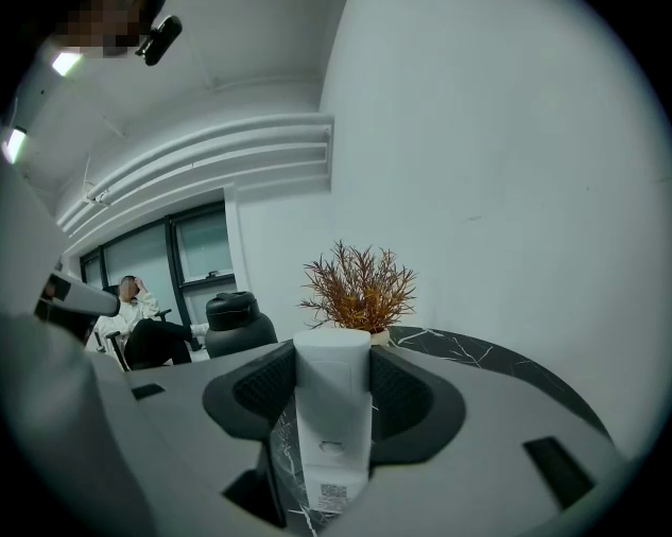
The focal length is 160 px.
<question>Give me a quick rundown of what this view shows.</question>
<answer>A gripper with black jaws is holding a white object above a dark, white-veined tabletop, with a reddish-brown plant behind it. On the left, a person sits in a chair by the windows, near a dark rounded seat. White pipes run along the wall above the windows.</answer>
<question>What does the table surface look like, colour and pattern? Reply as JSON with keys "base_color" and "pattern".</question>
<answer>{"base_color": "black", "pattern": "white marble-like veins"}</answer>
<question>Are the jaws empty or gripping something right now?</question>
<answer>They're gripping something.</answer>
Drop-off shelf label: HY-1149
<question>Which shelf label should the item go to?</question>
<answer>It should go to the shelf labelled HY-1149.</answer>
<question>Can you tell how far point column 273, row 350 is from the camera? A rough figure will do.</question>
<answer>8 centimeters</answer>
